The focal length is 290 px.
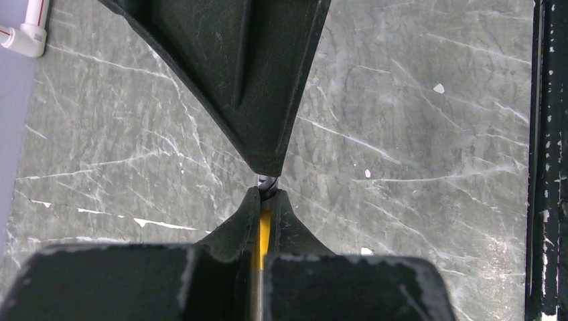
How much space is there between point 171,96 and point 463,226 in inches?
14.62

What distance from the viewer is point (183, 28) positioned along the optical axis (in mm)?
97

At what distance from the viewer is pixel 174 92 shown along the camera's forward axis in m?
0.39

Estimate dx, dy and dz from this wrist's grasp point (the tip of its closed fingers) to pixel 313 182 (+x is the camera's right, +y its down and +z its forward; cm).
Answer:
(3.8, 0.4, 16.1)

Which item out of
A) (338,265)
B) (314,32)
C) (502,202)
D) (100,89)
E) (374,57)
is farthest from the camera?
(100,89)

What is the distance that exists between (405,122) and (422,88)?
0.04 metres

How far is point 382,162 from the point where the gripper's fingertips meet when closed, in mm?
175

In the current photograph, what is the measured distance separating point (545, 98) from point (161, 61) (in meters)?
0.44

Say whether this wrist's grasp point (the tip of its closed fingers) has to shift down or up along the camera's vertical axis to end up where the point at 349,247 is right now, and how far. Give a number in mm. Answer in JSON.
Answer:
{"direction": "down", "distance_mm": 68}

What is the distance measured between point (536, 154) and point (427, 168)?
8.7 centimetres

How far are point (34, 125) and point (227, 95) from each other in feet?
1.80

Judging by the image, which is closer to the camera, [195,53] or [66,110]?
[195,53]

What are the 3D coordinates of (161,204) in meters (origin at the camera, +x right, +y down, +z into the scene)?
(-0.159, 0.055, 0.375)

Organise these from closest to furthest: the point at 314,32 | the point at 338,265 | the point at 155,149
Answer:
1. the point at 338,265
2. the point at 314,32
3. the point at 155,149

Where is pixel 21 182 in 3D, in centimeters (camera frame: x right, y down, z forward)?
(-43.9, 3.3, 47.8)

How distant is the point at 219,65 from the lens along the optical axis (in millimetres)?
103

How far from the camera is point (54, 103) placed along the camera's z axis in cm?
47.3

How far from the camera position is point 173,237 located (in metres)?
0.36

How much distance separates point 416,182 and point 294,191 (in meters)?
0.12

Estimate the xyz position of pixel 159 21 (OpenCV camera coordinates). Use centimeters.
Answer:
(-4.1, -4.7, 9.6)

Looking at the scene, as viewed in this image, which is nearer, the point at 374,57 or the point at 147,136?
the point at 374,57

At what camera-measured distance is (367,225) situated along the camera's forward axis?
28.6cm

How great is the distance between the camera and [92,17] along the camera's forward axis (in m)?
0.47

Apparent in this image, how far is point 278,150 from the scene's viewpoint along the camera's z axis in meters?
0.12

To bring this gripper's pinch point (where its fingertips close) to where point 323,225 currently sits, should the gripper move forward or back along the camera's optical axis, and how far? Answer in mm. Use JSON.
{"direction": "forward", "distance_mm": 152}

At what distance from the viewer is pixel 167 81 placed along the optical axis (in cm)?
39.5
